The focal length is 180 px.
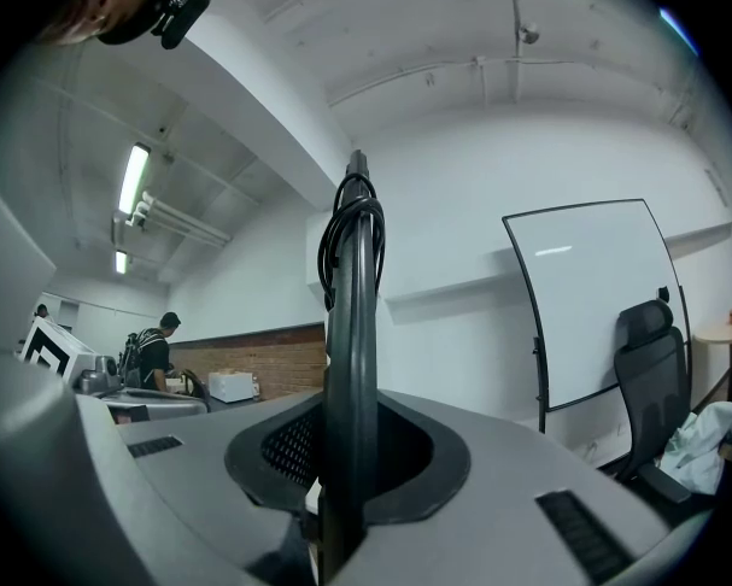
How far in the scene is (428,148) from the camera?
45.40 inches

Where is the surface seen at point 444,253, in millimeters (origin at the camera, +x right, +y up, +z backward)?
(431, 216, -954)

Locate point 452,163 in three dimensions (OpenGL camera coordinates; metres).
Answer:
(0.605, 0.897, -1.052)

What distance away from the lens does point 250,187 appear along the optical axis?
5.843ft

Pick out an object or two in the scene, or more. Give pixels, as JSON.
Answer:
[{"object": "dark cable", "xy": [361, 209]}]

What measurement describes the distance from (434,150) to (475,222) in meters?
0.710

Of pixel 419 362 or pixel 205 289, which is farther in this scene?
pixel 205 289

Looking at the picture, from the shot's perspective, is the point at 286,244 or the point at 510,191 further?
the point at 286,244

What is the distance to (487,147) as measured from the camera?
0.969m

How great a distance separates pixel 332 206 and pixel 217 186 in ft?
5.747

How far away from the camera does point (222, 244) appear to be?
2.152 metres

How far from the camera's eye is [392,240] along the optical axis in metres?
1.098

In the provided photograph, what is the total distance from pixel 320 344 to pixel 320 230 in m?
0.835

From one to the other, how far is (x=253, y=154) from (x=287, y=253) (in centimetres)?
119.4

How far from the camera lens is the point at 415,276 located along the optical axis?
3.252 feet

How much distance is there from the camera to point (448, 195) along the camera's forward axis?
40.09 inches

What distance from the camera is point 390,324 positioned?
3.469 ft

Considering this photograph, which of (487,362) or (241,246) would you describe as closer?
(487,362)
